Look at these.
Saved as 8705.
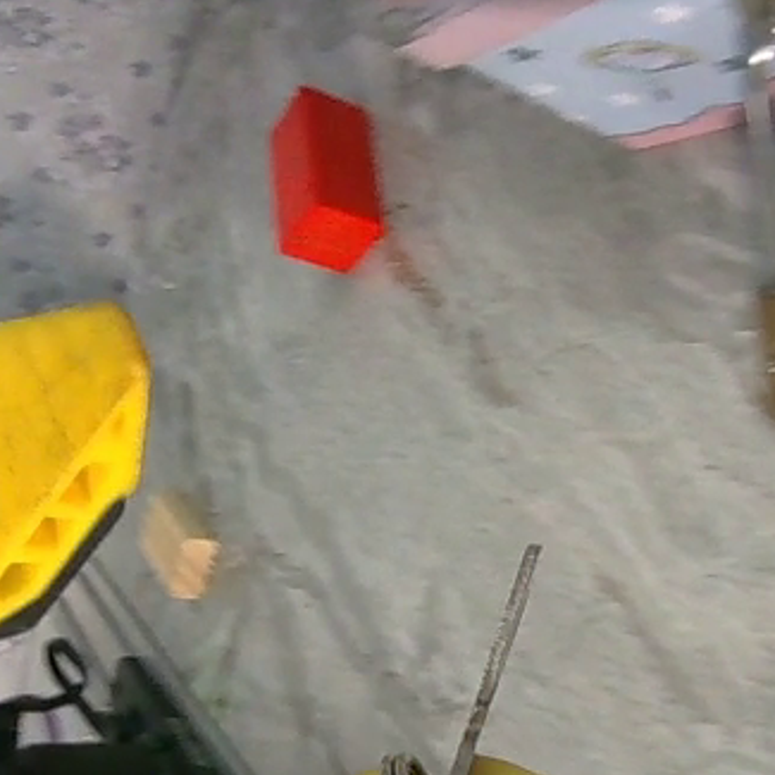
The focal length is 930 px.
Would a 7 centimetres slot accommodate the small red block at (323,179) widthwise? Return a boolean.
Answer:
True
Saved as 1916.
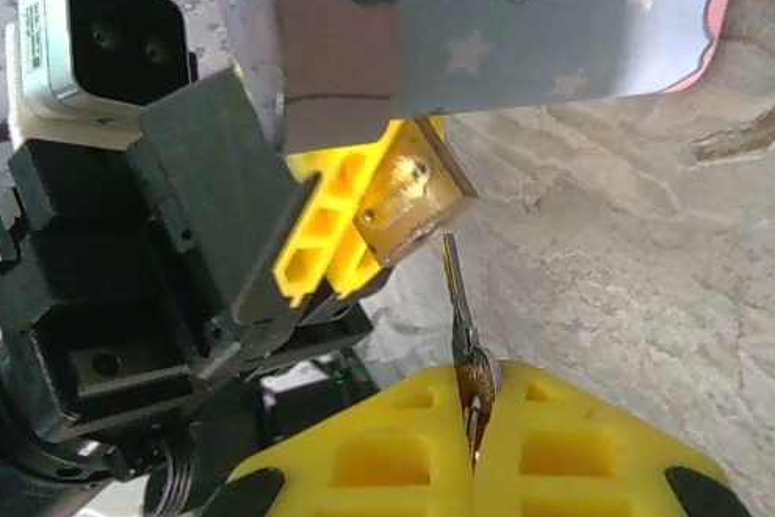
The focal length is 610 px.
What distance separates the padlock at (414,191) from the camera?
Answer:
14.4 centimetres.
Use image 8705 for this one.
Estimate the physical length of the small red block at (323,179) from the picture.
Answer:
6.7 centimetres.
